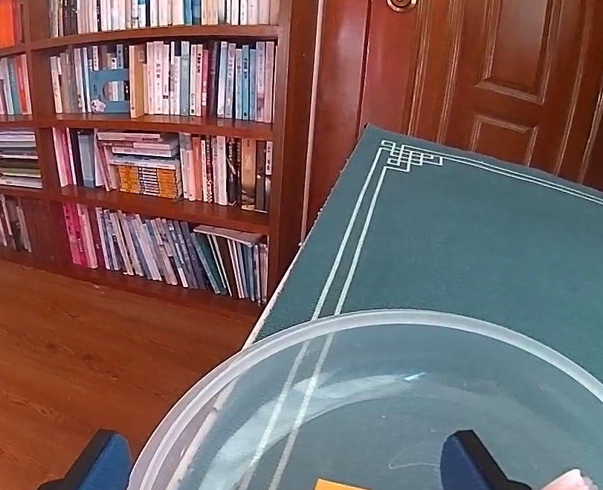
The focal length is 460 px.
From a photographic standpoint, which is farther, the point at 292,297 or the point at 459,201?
the point at 459,201

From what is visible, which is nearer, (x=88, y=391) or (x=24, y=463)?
(x=24, y=463)

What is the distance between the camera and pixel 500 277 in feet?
1.023

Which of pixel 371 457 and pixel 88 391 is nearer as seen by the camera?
pixel 371 457

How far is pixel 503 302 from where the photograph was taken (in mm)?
287

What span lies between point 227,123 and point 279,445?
1.038 m

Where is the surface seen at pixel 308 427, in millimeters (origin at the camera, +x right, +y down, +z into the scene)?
(4, 81, 191)

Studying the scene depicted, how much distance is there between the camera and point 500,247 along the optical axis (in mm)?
346

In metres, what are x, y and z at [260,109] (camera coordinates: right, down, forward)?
(-0.099, -0.341, 1.108)

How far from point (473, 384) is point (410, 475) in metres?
0.056

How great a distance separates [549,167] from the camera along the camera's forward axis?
1.085 meters

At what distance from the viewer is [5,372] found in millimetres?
1060

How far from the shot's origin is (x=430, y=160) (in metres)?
0.496

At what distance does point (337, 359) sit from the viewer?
0.663ft

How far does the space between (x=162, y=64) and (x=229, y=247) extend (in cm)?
54.8

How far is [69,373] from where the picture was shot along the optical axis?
1.086 m

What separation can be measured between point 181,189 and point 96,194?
0.300 metres

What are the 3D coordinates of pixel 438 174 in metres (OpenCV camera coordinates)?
(0.144, -0.077, 0.466)

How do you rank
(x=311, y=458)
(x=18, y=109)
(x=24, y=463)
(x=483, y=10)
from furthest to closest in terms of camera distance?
1. (x=18, y=109)
2. (x=483, y=10)
3. (x=24, y=463)
4. (x=311, y=458)

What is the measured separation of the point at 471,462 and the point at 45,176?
1.527m

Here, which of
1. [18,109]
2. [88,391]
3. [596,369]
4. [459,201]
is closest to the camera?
[596,369]

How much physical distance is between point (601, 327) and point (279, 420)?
0.240 meters

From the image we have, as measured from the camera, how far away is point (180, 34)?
1.028m
